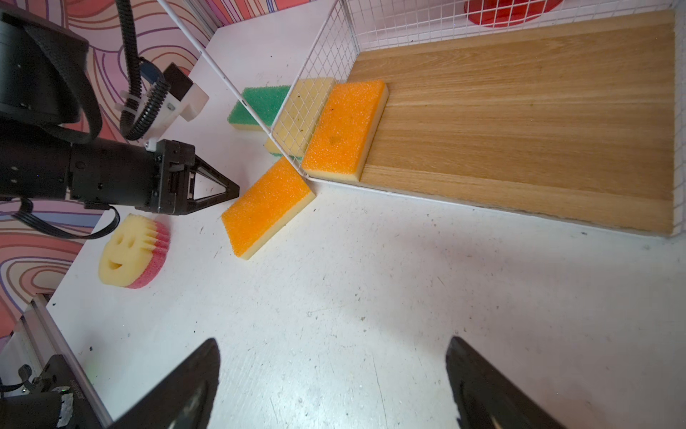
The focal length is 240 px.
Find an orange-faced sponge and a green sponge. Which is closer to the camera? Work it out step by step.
Orange-faced sponge: at (279, 195), depth ≈ 29.3 cm
Green sponge: at (265, 99), depth ≈ 38.1 cm
Compare the depths: 29.3 < 38.1
Answer: orange-faced sponge
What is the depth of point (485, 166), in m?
0.211
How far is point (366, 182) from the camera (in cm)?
25.6
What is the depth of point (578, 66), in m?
0.210
